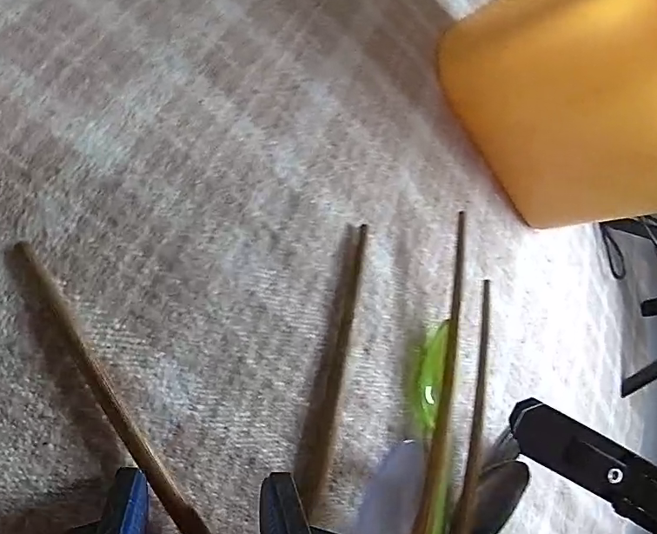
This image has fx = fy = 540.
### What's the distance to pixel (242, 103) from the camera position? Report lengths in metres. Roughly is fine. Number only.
0.16

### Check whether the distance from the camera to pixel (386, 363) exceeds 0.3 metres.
No

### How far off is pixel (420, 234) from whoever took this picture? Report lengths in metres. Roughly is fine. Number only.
0.21

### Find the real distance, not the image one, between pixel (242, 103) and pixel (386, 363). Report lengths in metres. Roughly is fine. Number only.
0.10

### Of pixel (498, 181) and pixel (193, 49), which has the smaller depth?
pixel (193, 49)

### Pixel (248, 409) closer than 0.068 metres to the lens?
No

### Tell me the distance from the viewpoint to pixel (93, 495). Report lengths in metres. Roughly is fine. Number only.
0.10

